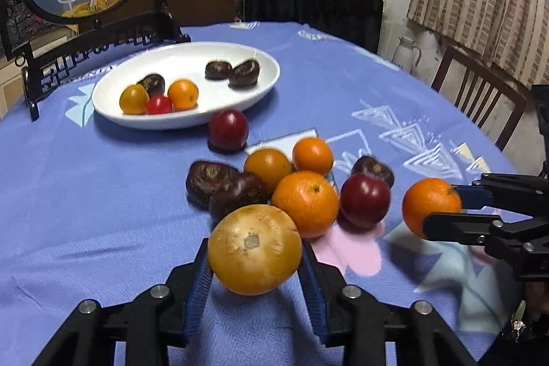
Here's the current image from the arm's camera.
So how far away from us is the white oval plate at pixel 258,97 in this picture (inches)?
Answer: 10.0 in.
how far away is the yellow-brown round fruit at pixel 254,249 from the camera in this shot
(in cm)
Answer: 10.0 cm.
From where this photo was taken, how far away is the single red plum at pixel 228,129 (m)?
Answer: 0.215 m.
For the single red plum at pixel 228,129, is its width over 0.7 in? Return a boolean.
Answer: True
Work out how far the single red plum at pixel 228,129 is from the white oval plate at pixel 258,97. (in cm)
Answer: 6.5 cm.
